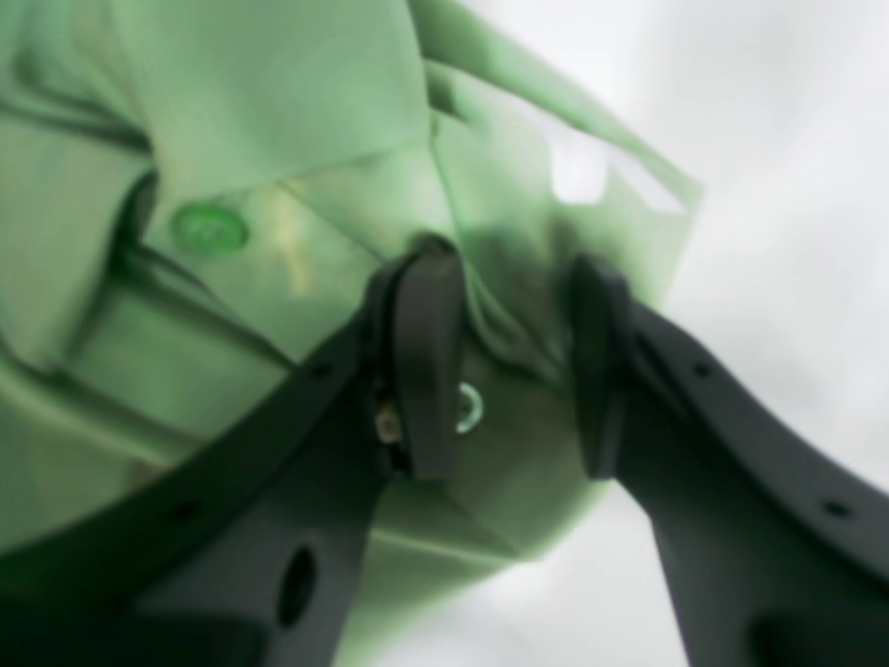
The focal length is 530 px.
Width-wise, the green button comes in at 1.2 cm.
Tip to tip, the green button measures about 1.7 cm.
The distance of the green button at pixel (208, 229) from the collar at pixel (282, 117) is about 3.0 cm.
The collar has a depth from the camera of 11.4 cm.
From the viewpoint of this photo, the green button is 11.7 cm away.
